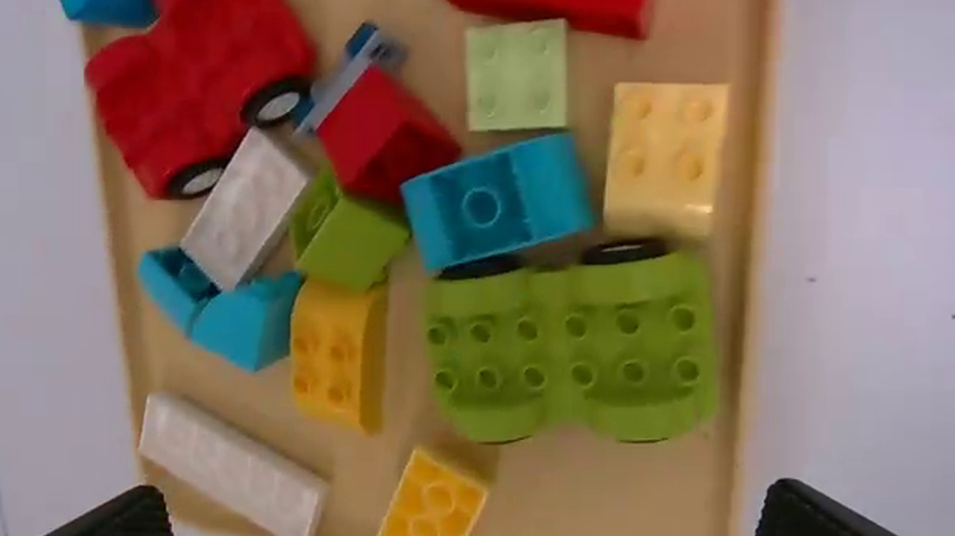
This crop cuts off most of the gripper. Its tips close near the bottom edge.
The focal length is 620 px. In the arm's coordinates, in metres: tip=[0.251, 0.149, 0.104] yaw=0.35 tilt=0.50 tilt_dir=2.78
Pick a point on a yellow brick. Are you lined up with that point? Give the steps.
Yellow brick: at (668, 126)
Going straight down, the gripper lands at: (600, 355)
Gap right in the image ≈ 0.018 m
Gap up in the image ≈ 0.071 m
Image right, in the arm's axes = (cos(yaw), sin(yaw)) = (cos(0.35), sin(0.35)) = (0.939, 0.343)
Image up, in the arm's axes = (-sin(yaw), cos(yaw)) = (-0.343, 0.939)
Move = gap right · image right + gap up · image up = 0.018 · (0.939, 0.343) + 0.071 · (-0.343, 0.939) = (-0.007, 0.073) m
Target = tip + move = (0.251, 0.149) + (-0.007, 0.073) = (0.244, 0.222) m
Length of the move = √((-0.007)² + 0.073²) = 0.073 m
Lined up (within 0.02 m)? 0.073 ≥ 0.02, so no
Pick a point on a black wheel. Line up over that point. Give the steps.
Black wheel: at (277, 100)
Going straight down, the gripper lands at: (600, 355)
Gap right in the image ≈ -0.120 m
Gap up in the image ≈ 0.088 m
Image right, in the arm's axes = (cos(yaw), sin(yaw)) = (cos(0.35), sin(0.35)) = (0.939, 0.343)
Image up, in the arm's axes = (-sin(yaw), cos(yaw)) = (-0.343, 0.939)
Move = gap right · image right + gap up · image up = -0.120 · (0.939, 0.343) + 0.088 · (-0.343, 0.939) = (-0.143, 0.041) m
Target = tip + move = (0.251, 0.149) + (-0.143, 0.041) = (0.108, 0.190) m
Length of the move = √((-0.143)² + 0.041²) = 0.149 m
Already lined up (within 0.02 m)? 0.149 ≥ 0.02, so no
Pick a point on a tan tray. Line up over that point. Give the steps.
Tan tray: at (599, 532)
Going straight down, the gripper lands at: (600, 355)
Gap right in the image ≈ -0.003 m
Gap up in the image ≈ -0.076 m
Image right, in the arm's axes = (cos(yaw), sin(yaw)) = (cos(0.35), sin(0.35)) = (0.939, 0.343)
Image up, in the arm's axes = (-sin(yaw), cos(yaw)) = (-0.343, 0.939)
Move = gap right · image right + gap up · image up = -0.003 · (0.939, 0.343) + (-0.076) · (-0.343, 0.939) = (0.023, -0.072) m
Target = tip + move = (0.251, 0.149) + (0.023, -0.072) = (0.274, 0.077) m
Length of the move = √(0.023² + (-0.072)²) = 0.076 m
Already lined up (within 0.02 m)? 0.076 ≥ 0.02, so no
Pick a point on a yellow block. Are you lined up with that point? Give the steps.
Yellow block: at (340, 323)
Going straight down, the gripper lands at: (600, 355)
Gap right in the image ≈ -0.097 m
Gap up in the image ≈ 0.006 m
Image right, in the arm's axes = (cos(yaw), sin(yaw)) = (cos(0.35), sin(0.35)) = (0.939, 0.343)
Image up, in the arm's axes = (-sin(yaw), cos(yaw)) = (-0.343, 0.939)
Move = gap right · image right + gap up · image up = -0.097 · (0.939, 0.343) + 0.006 · (-0.343, 0.939) = (-0.093, -0.028) m
Target = tip + move = (0.251, 0.149) + (-0.093, -0.028) = (0.158, 0.121) m
Length of the move = √((-0.093)² + (-0.028)²) = 0.097 m
Lined up (within 0.02 m)? 0.097 ≥ 0.02, so no
